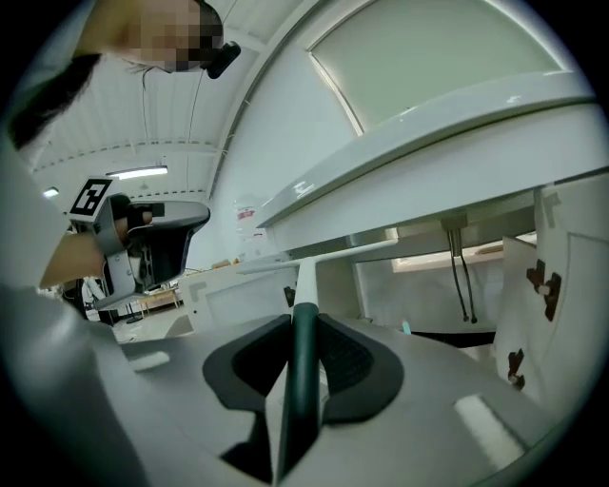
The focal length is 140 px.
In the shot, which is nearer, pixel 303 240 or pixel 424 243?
pixel 303 240

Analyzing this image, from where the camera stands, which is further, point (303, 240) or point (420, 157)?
point (303, 240)

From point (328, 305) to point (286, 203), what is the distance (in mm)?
448

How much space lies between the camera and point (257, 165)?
142.9cm

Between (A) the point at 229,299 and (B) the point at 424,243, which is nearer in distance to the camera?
(A) the point at 229,299

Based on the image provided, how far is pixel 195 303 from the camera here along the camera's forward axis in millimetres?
258

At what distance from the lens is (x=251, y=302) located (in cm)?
34.1

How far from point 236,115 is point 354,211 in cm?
256.2

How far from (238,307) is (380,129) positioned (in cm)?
44.9

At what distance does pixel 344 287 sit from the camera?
0.649 metres

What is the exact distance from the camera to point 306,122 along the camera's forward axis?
84.5cm

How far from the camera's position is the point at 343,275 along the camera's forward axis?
0.653m

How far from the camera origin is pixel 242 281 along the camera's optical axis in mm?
331

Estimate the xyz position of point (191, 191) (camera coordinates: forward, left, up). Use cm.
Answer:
(325.3, 315.6, 141.4)

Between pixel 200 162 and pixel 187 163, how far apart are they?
0.855ft

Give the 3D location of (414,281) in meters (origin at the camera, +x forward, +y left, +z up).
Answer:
(0.562, -0.507, -0.180)

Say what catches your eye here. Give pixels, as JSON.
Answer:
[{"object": "white T-shaped squeegee", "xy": [305, 262]}]

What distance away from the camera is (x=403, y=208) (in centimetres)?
18.4
